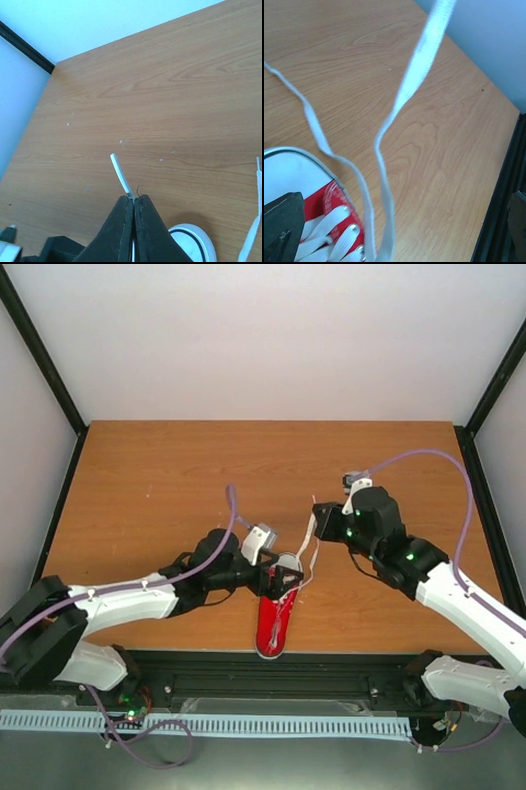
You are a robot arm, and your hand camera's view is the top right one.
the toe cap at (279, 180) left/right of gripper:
left
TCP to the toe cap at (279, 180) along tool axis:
5.2 cm
